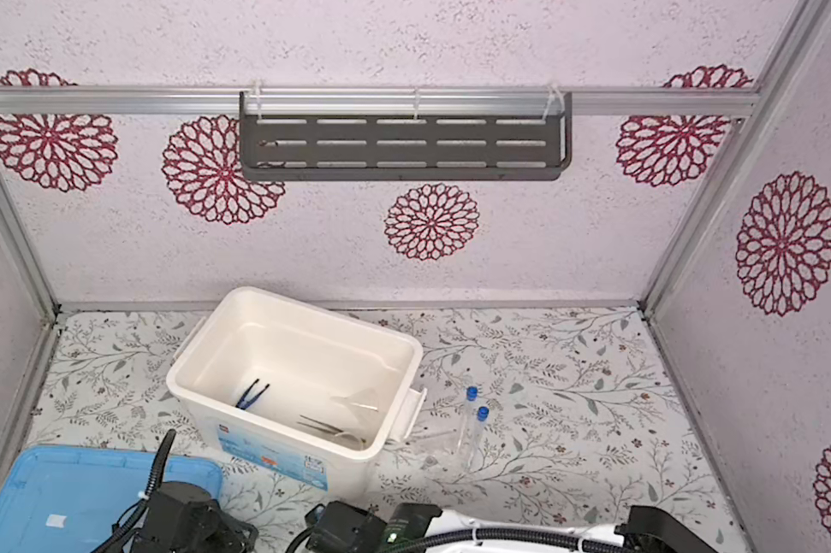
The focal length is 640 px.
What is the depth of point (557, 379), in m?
1.135
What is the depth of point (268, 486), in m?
0.992
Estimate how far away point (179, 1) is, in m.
0.859
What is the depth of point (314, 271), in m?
1.235
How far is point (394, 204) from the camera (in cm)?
112.3
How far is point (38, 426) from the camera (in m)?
1.074
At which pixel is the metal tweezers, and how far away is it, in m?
(305, 420), 1.064 m
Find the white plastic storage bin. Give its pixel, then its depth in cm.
(270, 380), 111.8 cm
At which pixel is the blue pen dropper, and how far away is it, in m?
(240, 403), 1.085 m
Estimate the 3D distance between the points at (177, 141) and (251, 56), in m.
0.188
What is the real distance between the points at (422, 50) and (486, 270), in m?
0.448
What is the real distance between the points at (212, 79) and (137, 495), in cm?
62.2
